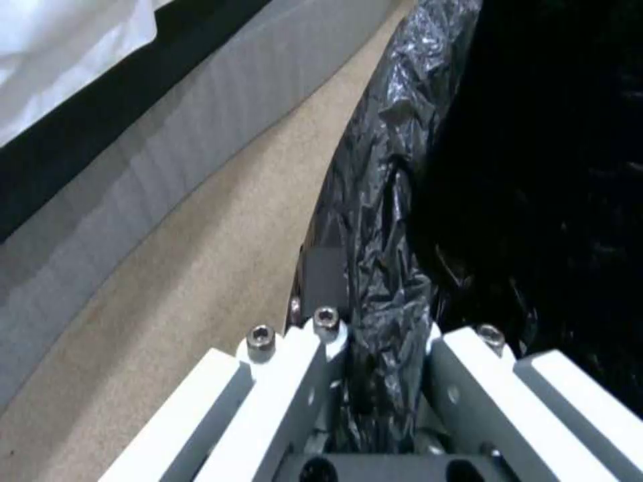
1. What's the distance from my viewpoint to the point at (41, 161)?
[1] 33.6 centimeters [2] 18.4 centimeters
1
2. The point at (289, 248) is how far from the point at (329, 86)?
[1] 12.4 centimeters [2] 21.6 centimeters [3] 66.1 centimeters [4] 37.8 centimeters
4
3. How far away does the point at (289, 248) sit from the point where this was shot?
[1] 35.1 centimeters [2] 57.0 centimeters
2
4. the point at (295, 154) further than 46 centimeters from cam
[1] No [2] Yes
2
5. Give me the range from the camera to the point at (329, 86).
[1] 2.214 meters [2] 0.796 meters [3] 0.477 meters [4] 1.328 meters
2
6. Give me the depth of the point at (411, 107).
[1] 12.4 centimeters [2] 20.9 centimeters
1
